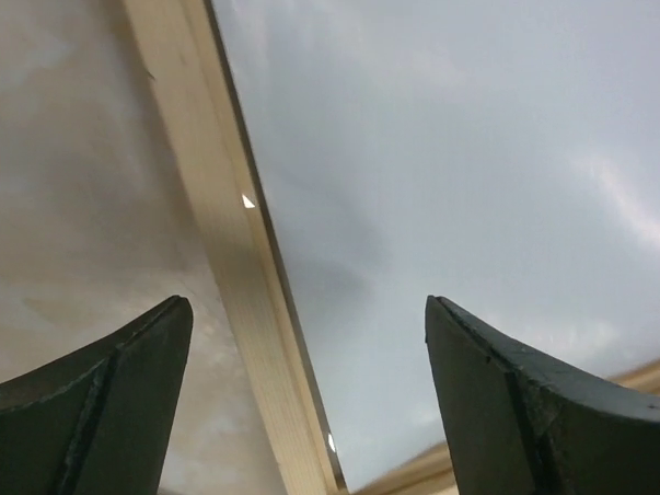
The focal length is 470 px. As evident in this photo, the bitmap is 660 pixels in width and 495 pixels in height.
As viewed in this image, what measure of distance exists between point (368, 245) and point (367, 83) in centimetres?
5.8

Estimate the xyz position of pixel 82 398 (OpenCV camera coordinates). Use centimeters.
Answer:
(-4.1, 2.5, 7.6)

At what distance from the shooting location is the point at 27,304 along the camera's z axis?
0.498ft

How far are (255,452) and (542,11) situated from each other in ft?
0.660

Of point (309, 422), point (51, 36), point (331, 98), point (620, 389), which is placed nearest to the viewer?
point (620, 389)

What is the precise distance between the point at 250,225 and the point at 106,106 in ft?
0.187

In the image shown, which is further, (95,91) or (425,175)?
(425,175)

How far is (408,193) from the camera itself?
6.92 inches

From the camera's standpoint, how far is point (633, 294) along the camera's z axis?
8.91 inches

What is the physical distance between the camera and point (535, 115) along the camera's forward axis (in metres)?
0.179

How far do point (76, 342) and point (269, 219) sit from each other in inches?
3.16

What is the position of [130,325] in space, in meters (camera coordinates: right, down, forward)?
(-0.048, 0.019, 0.112)

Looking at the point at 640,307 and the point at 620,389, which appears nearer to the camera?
the point at 620,389

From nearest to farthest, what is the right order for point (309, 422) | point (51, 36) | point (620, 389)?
point (620, 389)
point (51, 36)
point (309, 422)

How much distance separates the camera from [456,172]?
0.178m

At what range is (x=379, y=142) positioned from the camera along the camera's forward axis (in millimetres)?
166

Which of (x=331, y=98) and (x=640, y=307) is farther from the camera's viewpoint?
(x=640, y=307)

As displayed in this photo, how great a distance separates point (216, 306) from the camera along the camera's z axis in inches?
6.71

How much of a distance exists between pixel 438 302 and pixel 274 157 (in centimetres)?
7.1

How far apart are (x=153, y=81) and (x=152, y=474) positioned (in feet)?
0.351

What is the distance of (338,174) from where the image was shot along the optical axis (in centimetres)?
16.6

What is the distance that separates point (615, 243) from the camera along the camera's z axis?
0.696 feet

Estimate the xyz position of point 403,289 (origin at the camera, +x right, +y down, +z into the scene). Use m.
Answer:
(0.029, 0.017, 0.190)
